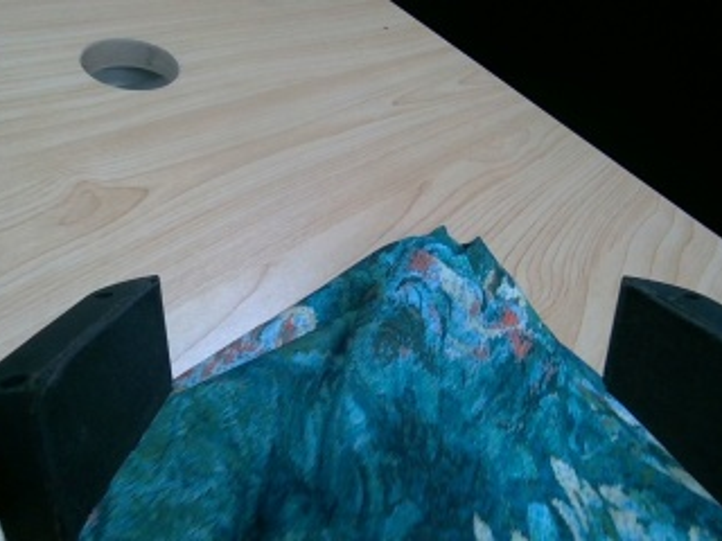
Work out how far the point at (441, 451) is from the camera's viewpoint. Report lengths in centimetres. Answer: 15 cm
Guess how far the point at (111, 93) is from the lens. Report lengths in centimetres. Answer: 24 cm
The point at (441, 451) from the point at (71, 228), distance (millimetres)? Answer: 160 mm
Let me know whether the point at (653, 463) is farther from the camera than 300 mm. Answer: nope
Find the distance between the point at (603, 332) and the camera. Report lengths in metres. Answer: 0.24 m
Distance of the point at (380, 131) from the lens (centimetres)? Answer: 29 cm
